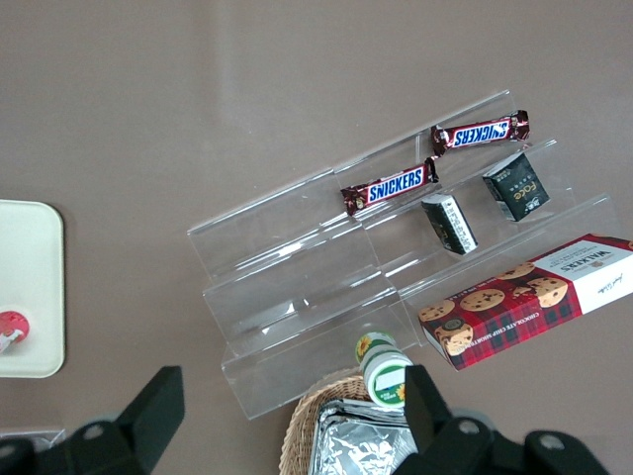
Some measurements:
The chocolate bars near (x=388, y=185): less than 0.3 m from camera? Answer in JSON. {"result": false}
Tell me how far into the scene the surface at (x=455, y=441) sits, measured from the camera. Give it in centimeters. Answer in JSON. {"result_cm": 9.5}
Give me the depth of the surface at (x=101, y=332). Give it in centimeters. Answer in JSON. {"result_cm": 57.8}
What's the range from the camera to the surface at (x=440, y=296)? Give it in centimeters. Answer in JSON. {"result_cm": 57.9}
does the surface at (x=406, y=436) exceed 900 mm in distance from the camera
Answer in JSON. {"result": false}
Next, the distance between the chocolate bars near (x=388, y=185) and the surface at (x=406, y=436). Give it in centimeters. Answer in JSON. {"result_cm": 35.0}
